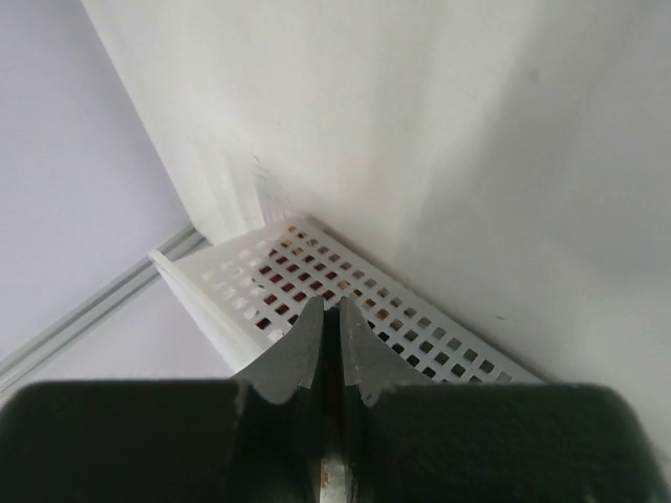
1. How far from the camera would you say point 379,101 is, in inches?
~7.3 in
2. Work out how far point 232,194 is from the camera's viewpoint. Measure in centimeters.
~40.9 cm
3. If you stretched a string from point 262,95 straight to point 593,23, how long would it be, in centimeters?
~18.6 cm
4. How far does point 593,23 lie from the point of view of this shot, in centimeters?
~11.0 cm
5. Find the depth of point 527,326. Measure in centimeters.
~21.5 cm
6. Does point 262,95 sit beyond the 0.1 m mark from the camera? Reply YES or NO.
YES
